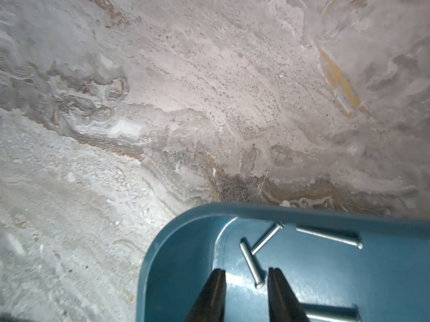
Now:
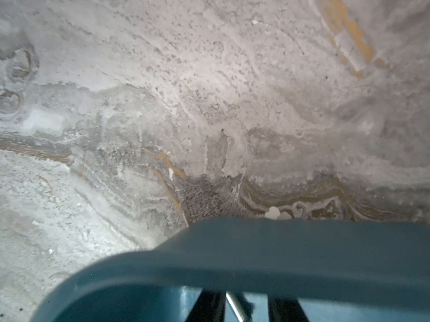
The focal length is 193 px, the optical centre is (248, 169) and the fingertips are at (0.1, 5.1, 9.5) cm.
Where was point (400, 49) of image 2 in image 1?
[376, 101]
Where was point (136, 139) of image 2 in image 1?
[192, 146]
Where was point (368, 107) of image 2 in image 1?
[354, 137]
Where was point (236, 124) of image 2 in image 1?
[263, 141]
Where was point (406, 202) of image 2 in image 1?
[379, 203]
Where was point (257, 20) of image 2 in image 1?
[282, 75]
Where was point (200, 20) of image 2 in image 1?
[244, 72]
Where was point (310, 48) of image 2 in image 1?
[317, 95]
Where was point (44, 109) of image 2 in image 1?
[128, 120]
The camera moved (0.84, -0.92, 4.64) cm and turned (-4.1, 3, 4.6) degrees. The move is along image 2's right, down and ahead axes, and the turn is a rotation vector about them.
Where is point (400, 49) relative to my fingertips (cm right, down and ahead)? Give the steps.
Same point in image 1: (376, 101)
Lens distortion: small
Without the rotation = (376, 101) rotated by (4.1, -3, -4.6) degrees = (359, 78)
Shift in x = 359 - 400 = -41 px
Pixels from centre = 359 - 248 = 111 px
Depth = (focal length * move right - pixels from centre * move ahead) / shift = (193 * 0.84 - 111 * 4.64) / (-41) = (162.12 - 515.04) / (-41) = -352.92 / (-41) = 8.6 cm
Right of the camera ≈ 6.8 cm
Down from the camera ≈ -5.0 cm
Offset = (right, down, depth) - fingertips = (6.8, -5.0, 8.6) - (0.1, 5.1, 9.5) = (6.7, -10.1, -0.9) cm
Between the fingers? no
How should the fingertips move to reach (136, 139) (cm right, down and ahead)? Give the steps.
Same point in image 1: (192, 146)
Lens distortion: small
Without the rotation = (192, 146) rotated by (4.1, -3, -4.6) degrees = (178, 136)
Shift in x = 178 - 136 = 42 px
Pixels from centre = 178 - 248 = -70 px
Depth = (focal length * move right - pixels from centre * move ahead) / shift = (193 * 0.84 - (-70) * 4.64) / 42 = (162.12 - (-324.8)) / 42 = 486.92 / 42 = 11.6 cm
Right of the camera ≈ -6.7 cm
Down from the camera ≈ -1.6 cm
Offset = (right, down, depth) - fingertips = (-6.7, -1.6, 11.6) - (0.1, 5.1, 9.5) = (-6.8, -6.7, 2.1) cm
Between the fingers? no
